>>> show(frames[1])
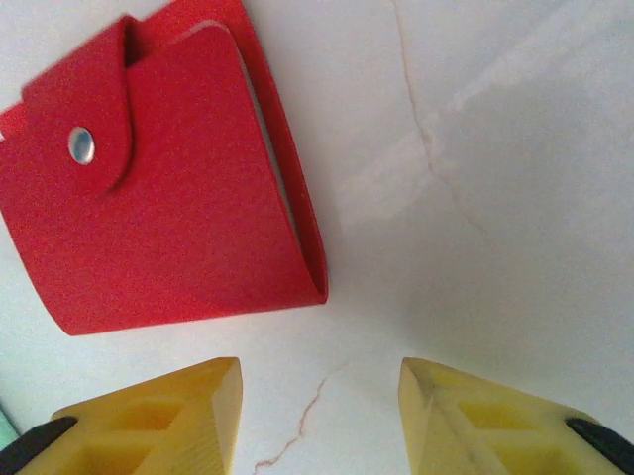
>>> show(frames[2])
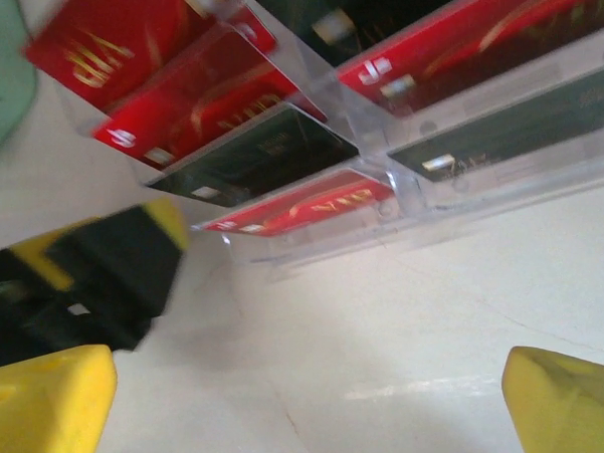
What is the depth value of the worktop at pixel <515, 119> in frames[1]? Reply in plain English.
Roughly 82 millimeters from the viewpoint.
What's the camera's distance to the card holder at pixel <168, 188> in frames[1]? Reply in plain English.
I'd say 105 millimeters.
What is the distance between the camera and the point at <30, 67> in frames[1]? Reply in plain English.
The camera is 137 millimeters from the point at <30, 67> in frames[1].
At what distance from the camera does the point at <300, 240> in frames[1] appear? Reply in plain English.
Maybe 104 millimeters.
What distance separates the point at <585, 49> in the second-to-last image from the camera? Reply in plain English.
75 millimeters, roughly.
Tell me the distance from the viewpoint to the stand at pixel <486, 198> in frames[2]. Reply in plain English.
I'd estimate 171 millimeters.
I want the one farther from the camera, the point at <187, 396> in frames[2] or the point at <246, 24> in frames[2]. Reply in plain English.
The point at <187, 396> in frames[2] is farther.
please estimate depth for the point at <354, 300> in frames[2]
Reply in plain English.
That's 214 millimeters.
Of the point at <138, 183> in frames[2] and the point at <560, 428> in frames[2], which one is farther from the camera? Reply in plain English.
The point at <138, 183> in frames[2] is the more distant one.
